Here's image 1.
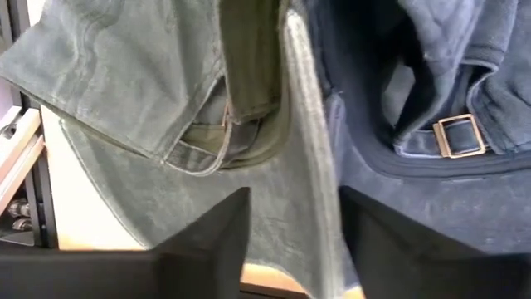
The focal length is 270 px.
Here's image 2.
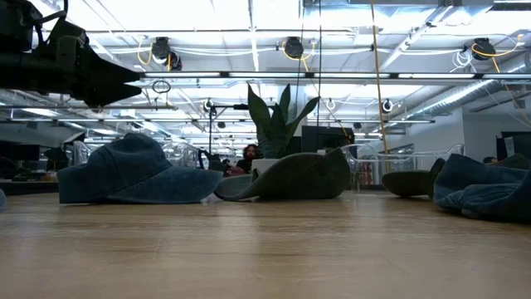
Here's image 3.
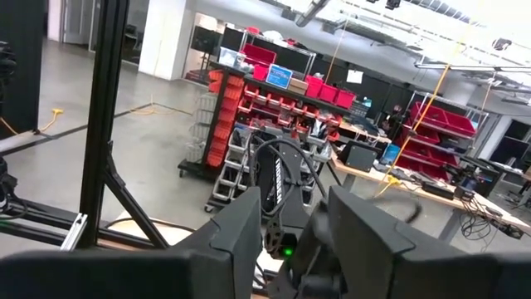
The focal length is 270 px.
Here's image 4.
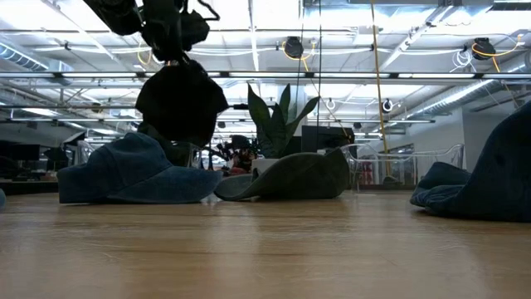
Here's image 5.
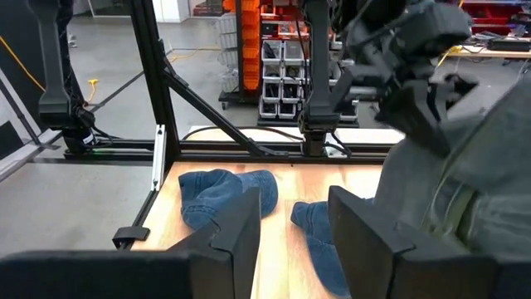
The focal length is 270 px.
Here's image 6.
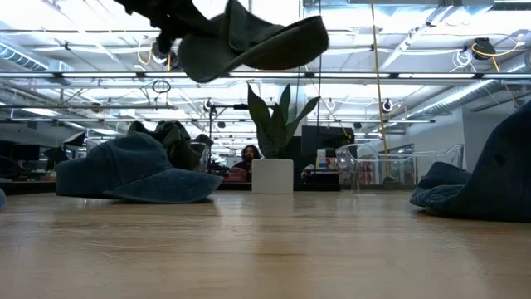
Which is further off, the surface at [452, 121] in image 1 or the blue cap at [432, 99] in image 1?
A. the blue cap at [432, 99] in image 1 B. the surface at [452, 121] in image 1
B
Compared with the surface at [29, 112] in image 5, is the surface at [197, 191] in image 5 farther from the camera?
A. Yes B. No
B
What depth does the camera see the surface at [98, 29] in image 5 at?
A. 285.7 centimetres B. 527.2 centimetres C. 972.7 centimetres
B
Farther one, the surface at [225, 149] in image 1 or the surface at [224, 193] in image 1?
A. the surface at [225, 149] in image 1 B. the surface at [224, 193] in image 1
B
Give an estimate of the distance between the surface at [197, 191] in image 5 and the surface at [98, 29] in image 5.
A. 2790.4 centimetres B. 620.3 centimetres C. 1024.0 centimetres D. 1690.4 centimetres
B
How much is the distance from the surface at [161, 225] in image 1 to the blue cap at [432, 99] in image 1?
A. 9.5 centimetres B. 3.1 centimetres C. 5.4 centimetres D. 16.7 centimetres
D
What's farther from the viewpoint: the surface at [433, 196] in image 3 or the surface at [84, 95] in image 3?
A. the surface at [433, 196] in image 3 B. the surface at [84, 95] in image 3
B
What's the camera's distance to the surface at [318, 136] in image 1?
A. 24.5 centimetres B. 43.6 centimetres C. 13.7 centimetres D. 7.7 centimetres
D
